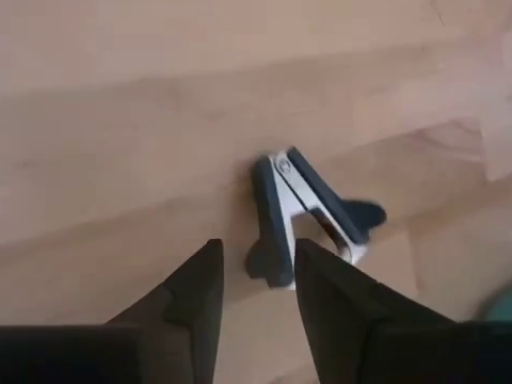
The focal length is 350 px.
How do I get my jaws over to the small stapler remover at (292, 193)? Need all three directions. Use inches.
right: 0.6 inches, up: 0.2 inches, forward: 1.5 inches
